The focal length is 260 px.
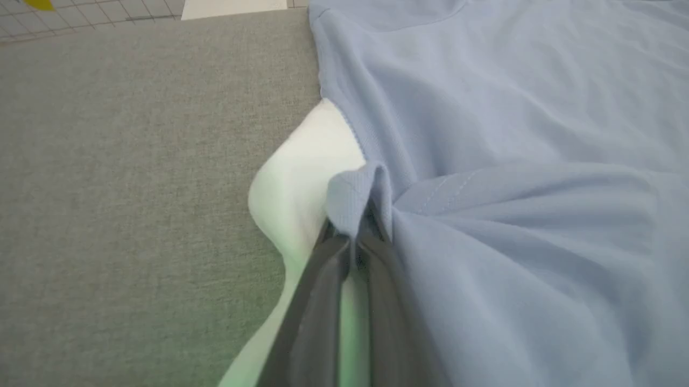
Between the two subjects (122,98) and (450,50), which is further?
(450,50)

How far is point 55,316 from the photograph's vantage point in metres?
0.101

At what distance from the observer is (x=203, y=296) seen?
0.106 m

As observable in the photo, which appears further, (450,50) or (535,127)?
(450,50)

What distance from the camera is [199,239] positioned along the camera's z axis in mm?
116

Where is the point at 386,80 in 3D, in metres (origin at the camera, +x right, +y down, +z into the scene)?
(0.027, -0.063, 0.160)

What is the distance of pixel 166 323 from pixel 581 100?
10.15 inches

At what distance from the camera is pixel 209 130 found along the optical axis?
0.473 ft

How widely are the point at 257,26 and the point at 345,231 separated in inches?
7.33

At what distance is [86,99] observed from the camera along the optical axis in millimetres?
157

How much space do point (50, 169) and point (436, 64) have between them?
23.2 cm

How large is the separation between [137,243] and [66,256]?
0.108 feet

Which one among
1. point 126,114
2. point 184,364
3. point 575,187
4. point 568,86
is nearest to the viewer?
point 184,364

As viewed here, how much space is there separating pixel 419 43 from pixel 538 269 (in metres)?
0.156

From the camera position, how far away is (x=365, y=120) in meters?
0.147

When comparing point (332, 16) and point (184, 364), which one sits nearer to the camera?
point (184, 364)

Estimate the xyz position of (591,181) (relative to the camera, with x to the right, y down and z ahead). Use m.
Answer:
(0.124, -0.001, 0.127)

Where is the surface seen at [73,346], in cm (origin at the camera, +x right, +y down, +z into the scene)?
(-10.6, 6.4, 9.6)

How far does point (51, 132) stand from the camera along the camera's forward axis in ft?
0.474

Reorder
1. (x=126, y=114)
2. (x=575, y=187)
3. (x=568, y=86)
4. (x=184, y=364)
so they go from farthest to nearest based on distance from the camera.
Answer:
(x=568, y=86), (x=126, y=114), (x=575, y=187), (x=184, y=364)

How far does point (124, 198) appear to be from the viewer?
12.5 cm

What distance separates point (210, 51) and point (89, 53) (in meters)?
0.092

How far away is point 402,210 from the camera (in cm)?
11.9
